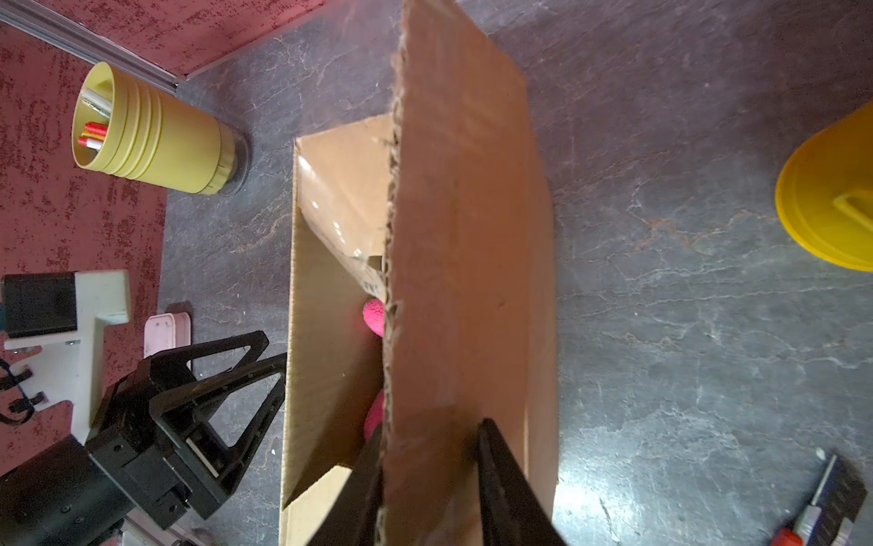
Operator: Grasp planning: width of the yellow metal pen cup at (168, 146)? Tell me briefly.
Robot: Roughly 4.2 inches.
